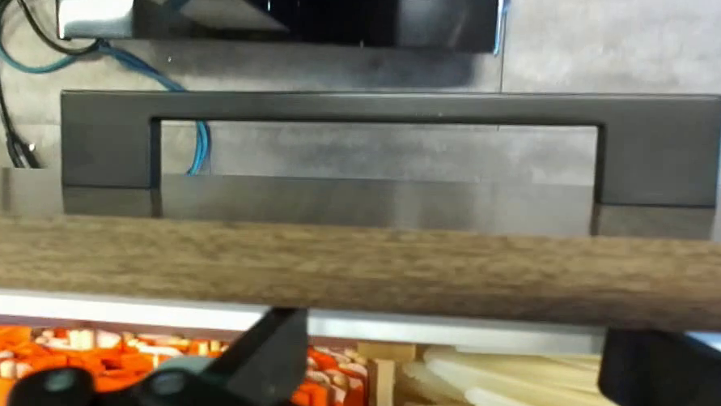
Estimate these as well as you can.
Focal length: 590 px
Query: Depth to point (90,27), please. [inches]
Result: 33.8 inches
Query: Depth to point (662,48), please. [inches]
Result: 34.5 inches
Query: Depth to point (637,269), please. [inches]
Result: 4.8 inches
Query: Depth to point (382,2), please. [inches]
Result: 30.4 inches
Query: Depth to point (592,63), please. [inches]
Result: 35.0 inches
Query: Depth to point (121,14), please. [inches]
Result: 33.5 inches
